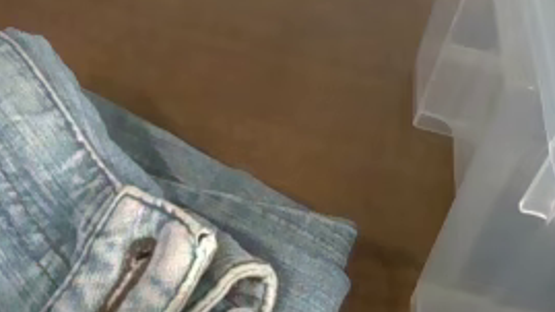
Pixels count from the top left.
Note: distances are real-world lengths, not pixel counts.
The spot at <118, 145> lies at a distance from the spot at <174, 60> of about 100 millimeters.
The camera is separated from the spot at <426, 240> by 285 millimeters.
Looking through the camera, the spot at <372, 236> is about 281 millimeters away.
The distance from the camera to the spot at <308, 25> is 382 millimeters.
Seen from the camera, the spot at <174, 60> lies at a depth of 335 millimeters.
Relative to the camera, the spot at <118, 145> sits at a depth of 245 millimeters.
Of the spot at <376, 255> and the spot at <549, 94>, the more remote from the camera is the spot at <376, 255>.
